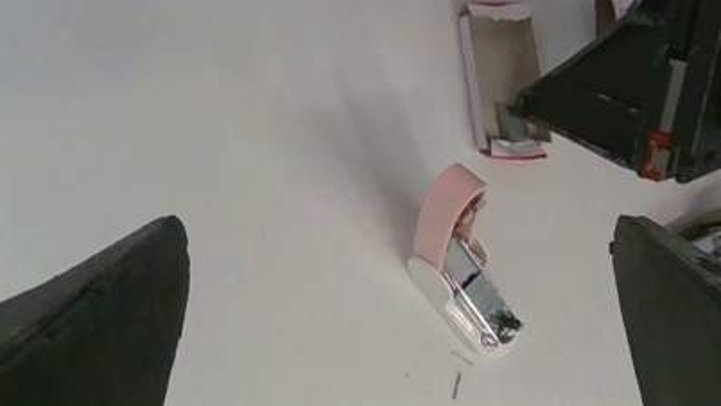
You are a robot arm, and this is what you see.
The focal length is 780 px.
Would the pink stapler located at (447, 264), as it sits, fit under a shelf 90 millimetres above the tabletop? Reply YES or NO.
YES
